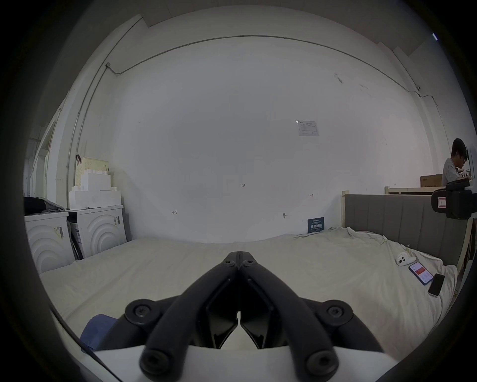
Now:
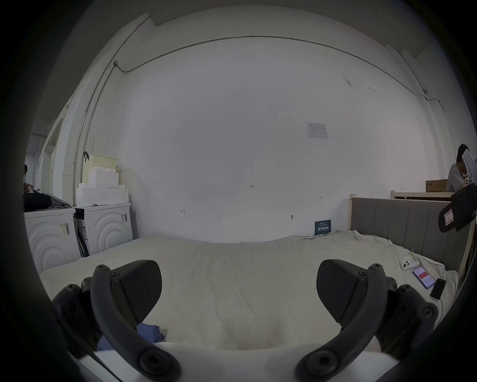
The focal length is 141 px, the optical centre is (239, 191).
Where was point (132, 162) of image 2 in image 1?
[123, 164]
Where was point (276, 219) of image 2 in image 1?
[268, 218]
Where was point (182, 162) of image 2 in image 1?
[173, 163]
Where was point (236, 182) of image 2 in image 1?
[226, 182]
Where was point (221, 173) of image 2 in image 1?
[212, 173]
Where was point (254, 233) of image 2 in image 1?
[246, 232]
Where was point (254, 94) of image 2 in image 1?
[244, 93]
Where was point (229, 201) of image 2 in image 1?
[220, 201]
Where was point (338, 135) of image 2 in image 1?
[330, 132]
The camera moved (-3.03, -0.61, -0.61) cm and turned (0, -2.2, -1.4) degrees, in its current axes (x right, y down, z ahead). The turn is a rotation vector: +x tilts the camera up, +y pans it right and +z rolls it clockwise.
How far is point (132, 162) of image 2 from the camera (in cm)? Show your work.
In image 1: (123, 164)
Lens distortion: too large to triangulate
Depth ≈ 129.7 cm
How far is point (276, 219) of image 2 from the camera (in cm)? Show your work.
In image 1: (268, 218)
Lens distortion: small
Corrected for the turn = (268, 218) rotated by (0, 2.2, 1.4) degrees = (273, 219)
Shift in x = 273 - 276 = -3 px, too small to triangulate
Depth ≈ 116.4 cm
